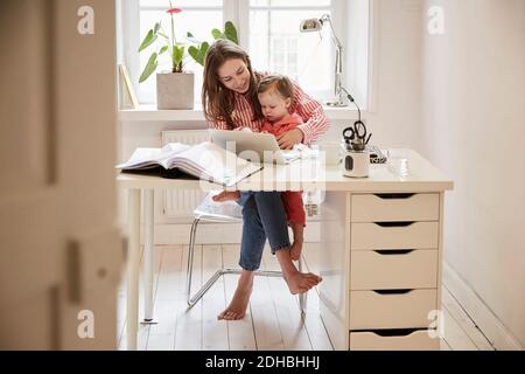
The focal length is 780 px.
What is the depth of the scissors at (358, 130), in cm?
222.7
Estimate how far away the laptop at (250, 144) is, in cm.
235.0
